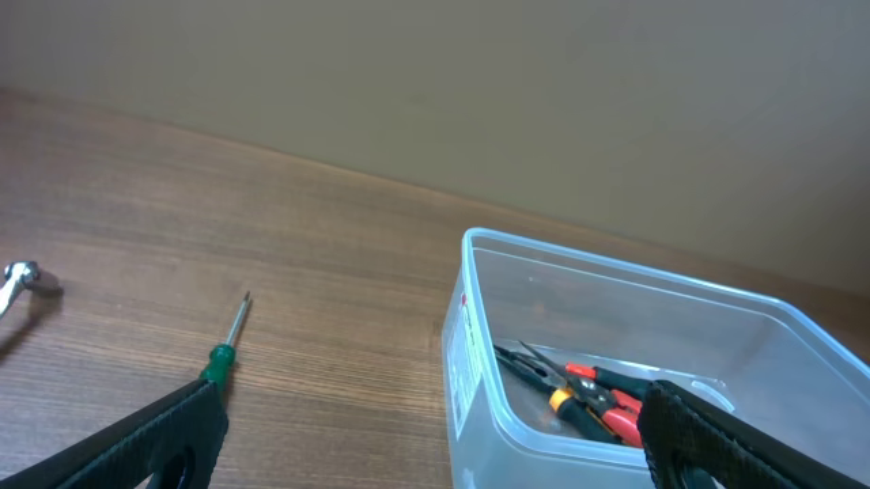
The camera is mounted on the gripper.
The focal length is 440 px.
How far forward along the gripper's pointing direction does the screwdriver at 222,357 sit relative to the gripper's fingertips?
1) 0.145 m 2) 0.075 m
1)
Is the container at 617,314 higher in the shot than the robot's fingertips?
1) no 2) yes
2)
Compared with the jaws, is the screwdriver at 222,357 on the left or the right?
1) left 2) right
1)
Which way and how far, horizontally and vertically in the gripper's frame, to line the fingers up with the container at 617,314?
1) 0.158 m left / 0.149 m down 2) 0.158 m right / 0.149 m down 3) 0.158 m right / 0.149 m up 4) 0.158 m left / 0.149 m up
2)
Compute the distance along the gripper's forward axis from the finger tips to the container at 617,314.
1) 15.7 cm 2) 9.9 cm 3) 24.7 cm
3)
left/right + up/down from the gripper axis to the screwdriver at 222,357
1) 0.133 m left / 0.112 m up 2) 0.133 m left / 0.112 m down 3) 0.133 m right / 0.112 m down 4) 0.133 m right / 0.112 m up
2)
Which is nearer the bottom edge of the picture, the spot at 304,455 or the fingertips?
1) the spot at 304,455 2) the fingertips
1)
